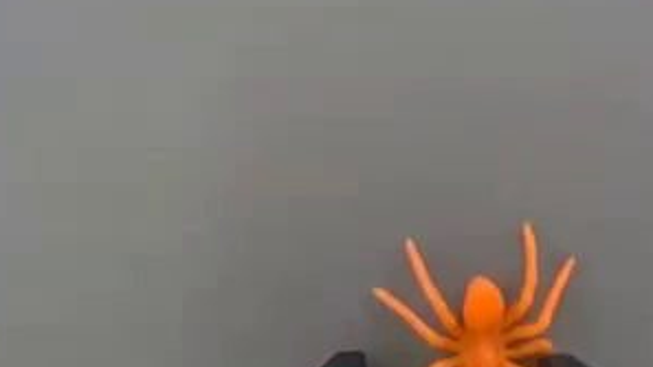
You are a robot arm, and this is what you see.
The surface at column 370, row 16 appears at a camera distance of 10cm.
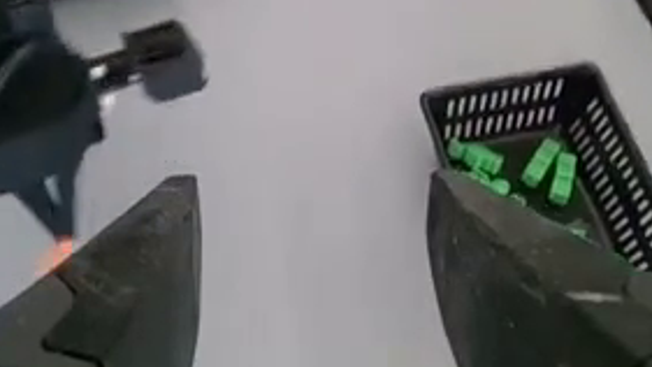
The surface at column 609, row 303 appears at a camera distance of 7cm.
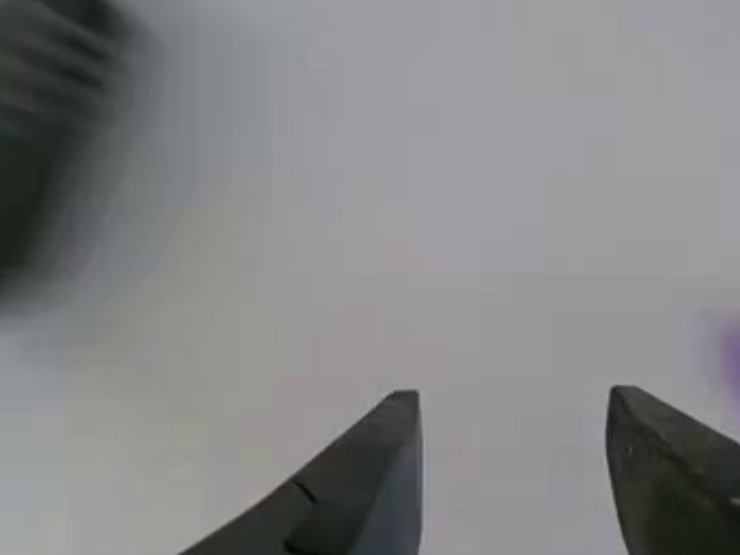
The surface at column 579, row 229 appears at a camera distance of 18cm.
